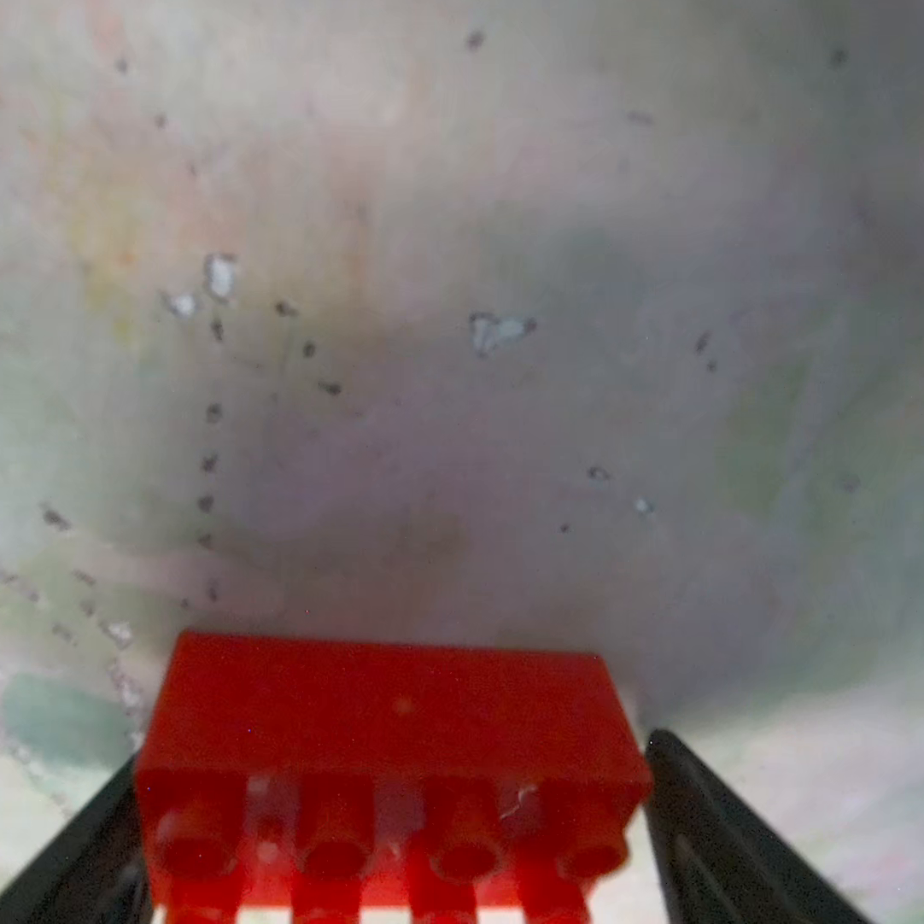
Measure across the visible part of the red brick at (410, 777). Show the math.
Actual span ~ 6.6 cm
Endpoints: (133, 777), (653, 777)
Span in the image = 653 - 133 = 520 px
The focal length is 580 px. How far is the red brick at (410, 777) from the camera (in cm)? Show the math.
Distance from the camera = focal length * actual span / span in the image = 580 * 6.6 / 520 = 7.4 cm
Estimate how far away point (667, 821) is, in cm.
8.4
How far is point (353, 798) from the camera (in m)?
0.07
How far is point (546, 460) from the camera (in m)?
0.07
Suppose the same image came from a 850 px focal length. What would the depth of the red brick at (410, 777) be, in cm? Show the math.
Distance from the camera = focal length * actual span / span in the image = 850 * 6.6 / 520 = 10.8 cm
